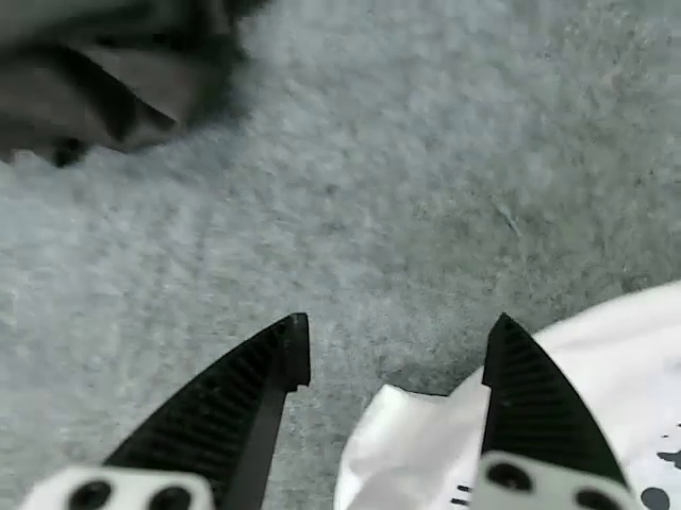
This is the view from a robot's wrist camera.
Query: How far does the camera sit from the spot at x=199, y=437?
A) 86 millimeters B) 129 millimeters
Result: A
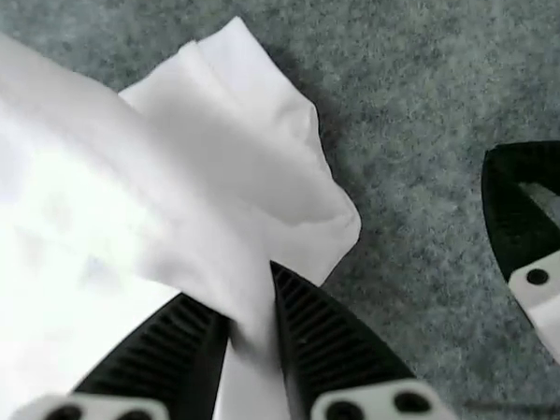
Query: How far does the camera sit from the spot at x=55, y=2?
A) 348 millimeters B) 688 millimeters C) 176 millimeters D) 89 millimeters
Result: C
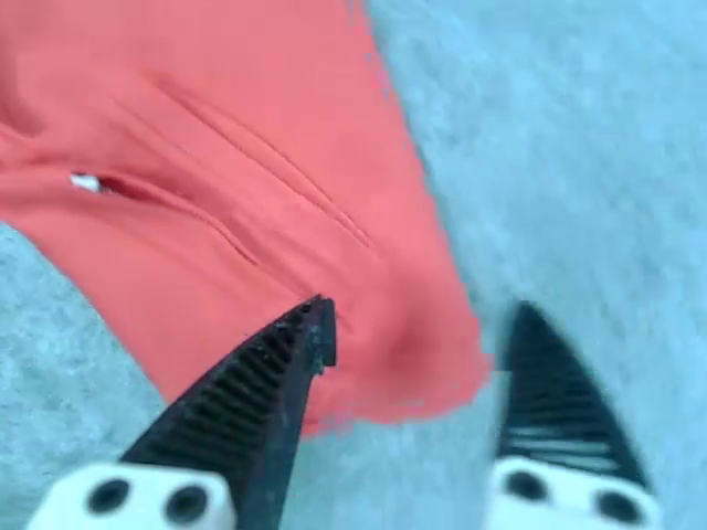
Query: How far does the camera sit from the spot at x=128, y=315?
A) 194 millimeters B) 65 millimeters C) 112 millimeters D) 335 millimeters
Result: A
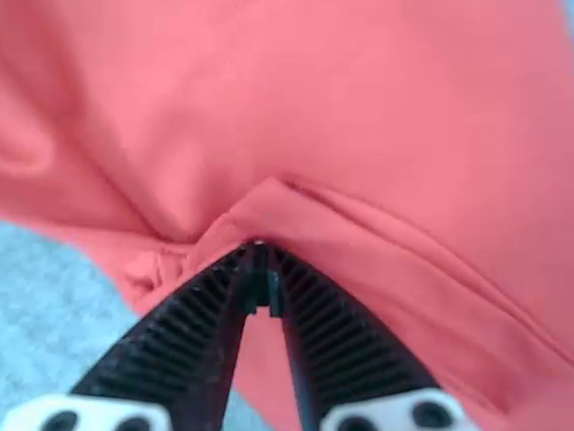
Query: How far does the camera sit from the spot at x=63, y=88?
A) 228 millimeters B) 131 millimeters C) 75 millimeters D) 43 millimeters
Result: B
